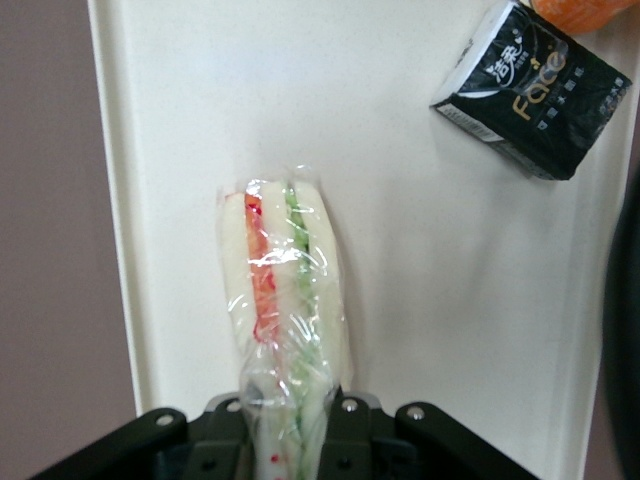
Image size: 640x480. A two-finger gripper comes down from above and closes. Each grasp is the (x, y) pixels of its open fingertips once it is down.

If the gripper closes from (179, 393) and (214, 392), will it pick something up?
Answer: No

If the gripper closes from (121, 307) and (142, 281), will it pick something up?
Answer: No

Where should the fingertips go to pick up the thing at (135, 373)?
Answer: [[113, 294], [150, 293]]

